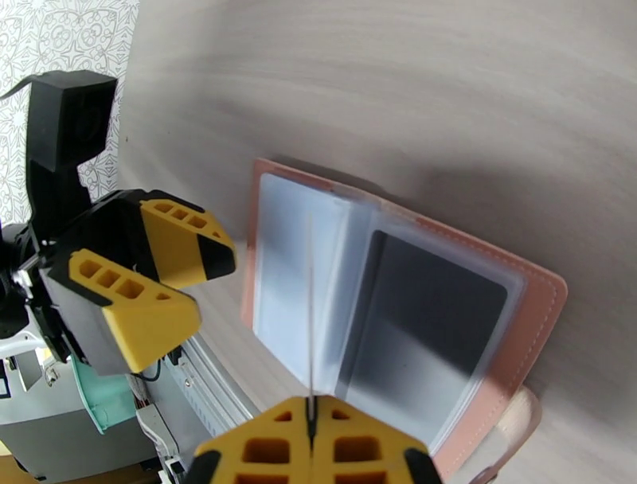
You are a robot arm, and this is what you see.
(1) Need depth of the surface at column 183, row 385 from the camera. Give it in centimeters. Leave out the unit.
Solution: 36
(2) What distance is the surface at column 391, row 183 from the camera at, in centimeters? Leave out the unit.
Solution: 12
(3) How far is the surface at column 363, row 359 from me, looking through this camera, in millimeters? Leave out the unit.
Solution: 131
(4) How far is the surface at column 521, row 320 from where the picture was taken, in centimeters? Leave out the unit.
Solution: 9
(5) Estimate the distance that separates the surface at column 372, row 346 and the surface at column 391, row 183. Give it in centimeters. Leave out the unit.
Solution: 6
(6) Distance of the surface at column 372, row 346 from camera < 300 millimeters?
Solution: yep
